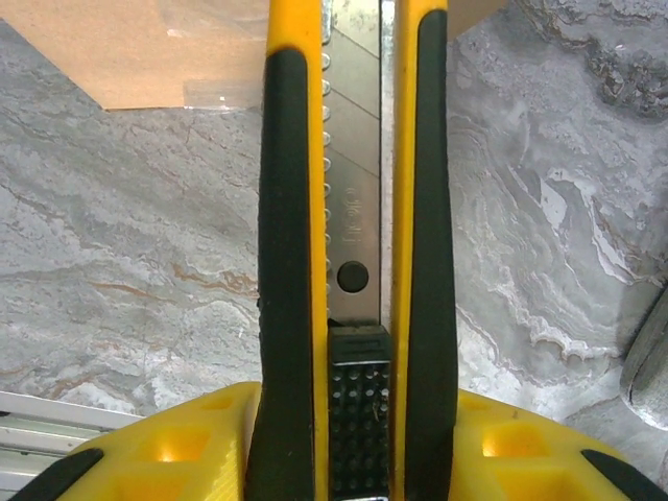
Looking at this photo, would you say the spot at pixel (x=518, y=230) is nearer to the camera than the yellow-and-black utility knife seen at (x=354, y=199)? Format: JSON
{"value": false}
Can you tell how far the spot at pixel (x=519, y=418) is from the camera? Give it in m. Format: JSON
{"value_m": 0.075}
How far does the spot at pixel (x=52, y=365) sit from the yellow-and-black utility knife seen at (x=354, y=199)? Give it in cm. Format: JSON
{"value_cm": 20.5}
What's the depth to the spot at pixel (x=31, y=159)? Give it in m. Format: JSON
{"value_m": 0.194}
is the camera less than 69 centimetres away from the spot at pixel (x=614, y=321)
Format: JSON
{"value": true}
